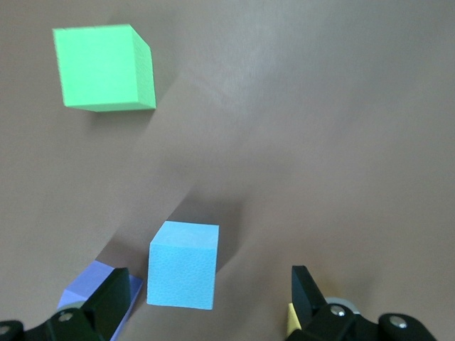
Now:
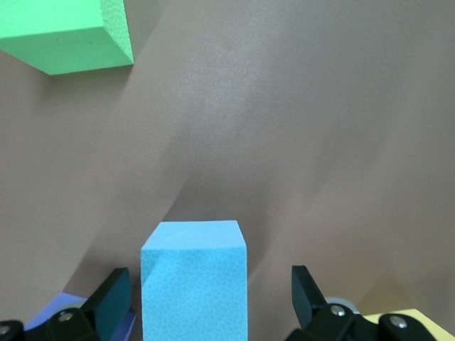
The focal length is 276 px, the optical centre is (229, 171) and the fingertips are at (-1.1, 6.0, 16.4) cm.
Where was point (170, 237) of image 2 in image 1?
[170, 235]
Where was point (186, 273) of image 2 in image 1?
[176, 261]
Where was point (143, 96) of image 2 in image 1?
[160, 131]
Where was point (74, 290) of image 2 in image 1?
[103, 259]
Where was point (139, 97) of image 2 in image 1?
[158, 132]
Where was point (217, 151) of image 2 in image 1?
[212, 172]
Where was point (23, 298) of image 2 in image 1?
[69, 260]
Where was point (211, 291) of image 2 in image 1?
[191, 274]
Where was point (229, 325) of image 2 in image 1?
[201, 295]
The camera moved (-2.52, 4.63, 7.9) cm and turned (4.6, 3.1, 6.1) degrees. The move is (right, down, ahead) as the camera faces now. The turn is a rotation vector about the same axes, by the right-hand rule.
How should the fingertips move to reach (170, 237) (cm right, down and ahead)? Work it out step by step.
Same point in image 1: (170, 235)
Lens distortion: small
Without the rotation = (170, 235) rotated by (-4.6, -3.1, -6.1) degrees = (161, 267)
Disparity in y = 267 − 237 = 30 px
Pixels from centre = 267 − 171 = 96 px
Depth = (focal length × move down − pixels from centre × move ahead) ÷ disparity = (276 × 4.63 − 96 × 7.9) ÷ 30 = (1277.88 − 758.4) ÷ 30 = 519.48 ÷ 30 = 17.3 cm
Right of the camera = (x − centre x) × depth ÷ focal length = (170 − 229) × 17.3 ÷ 276 = -3.7 cm
Down from the camera = (y − centre y) × depth ÷ focal length = (237 − 171) × 17.3 ÷ 276 = 4.1 cm
From the fingertips = (right, down, depth) − fingertips = (-3.7, 4.1, 17.3) − (-1.1, 6.0, 16.4) = (-2.6, -1.9, 0.9) cm
Would the fingertips close on that exact spot? maybe
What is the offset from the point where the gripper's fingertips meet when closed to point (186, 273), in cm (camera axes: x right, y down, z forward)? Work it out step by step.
Same point in image 1: (176, 261)
Lens distortion: small
Without the rotation = (176, 261) rotated by (-4.6, -3.1, -6.1) degrees = (170, 294)
Disparity in y = 294 − 273 = 21 px
Pixels from centre = 294 − 171 = 123 px
Depth = (focal length × move down − pixels from centre × move ahead) ÷ disparity = (276 × 4.63 − 123 × 7.9) ÷ 21 = (1277.88 − 971.7) ÷ 21 = 306.18 ÷ 21 = 14.6 cm
Right of the camera = (x − centre x) × depth ÷ focal length = (186 − 229) × 14.6 ÷ 276 = -2.3 cm
Down from the camera = (y − centre y) × depth ÷ focal length = (273 − 171) × 14.6 ÷ 276 = 5.4 cm
From the fingertips = (right, down, depth) − fingertips = (-2.3, 5.4, 14.6) − (-1.1, 6.0, 16.4) = (-1.2, -0.6, -1.8) cm
Would the fingertips close on that exact spot? yes
